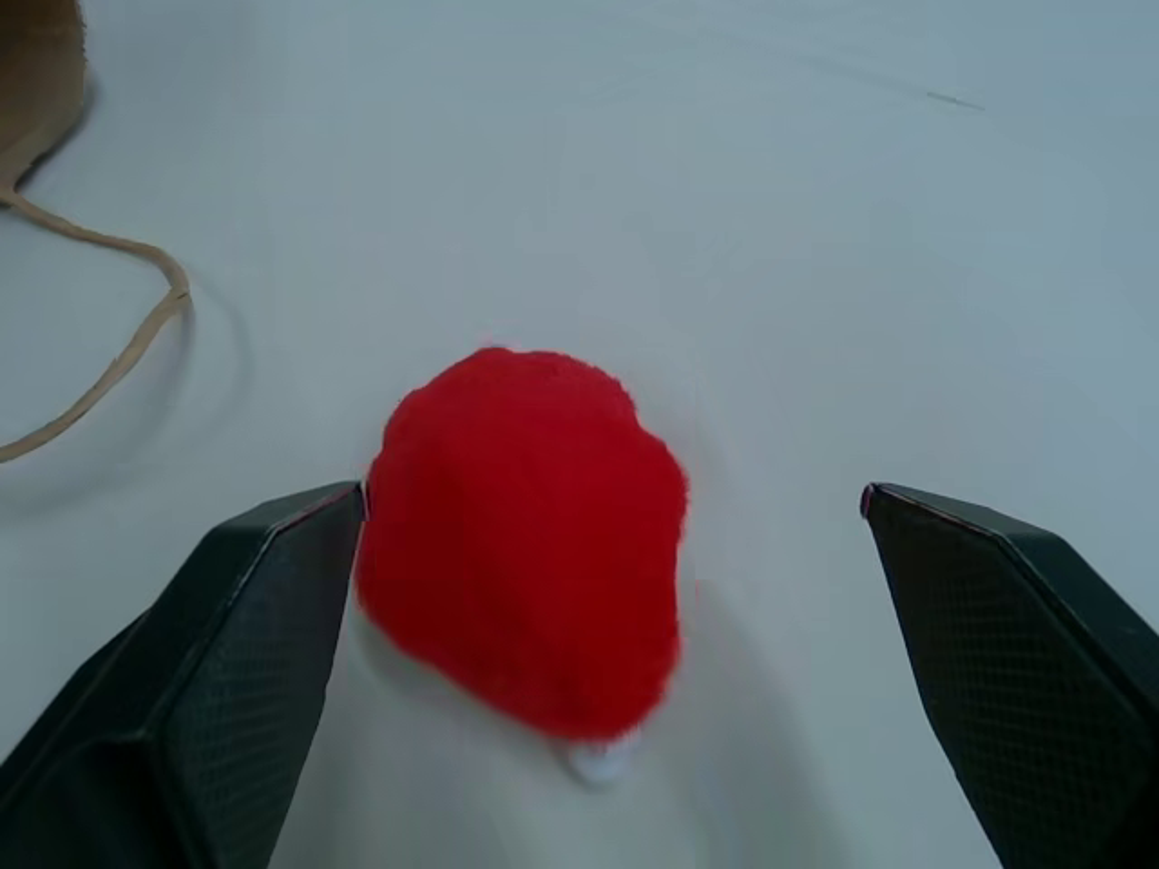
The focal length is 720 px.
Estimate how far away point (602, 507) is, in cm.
11.0
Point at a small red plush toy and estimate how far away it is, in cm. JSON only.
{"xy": [520, 538], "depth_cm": 10.3}
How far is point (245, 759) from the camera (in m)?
0.064
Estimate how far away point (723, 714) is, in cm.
11.9
